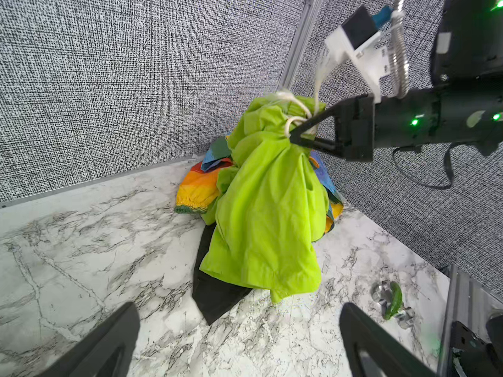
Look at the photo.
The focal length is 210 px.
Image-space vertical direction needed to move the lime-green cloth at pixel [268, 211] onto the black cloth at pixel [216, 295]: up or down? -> Down
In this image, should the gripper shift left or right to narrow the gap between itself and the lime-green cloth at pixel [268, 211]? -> Right
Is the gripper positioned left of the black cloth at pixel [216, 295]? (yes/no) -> No
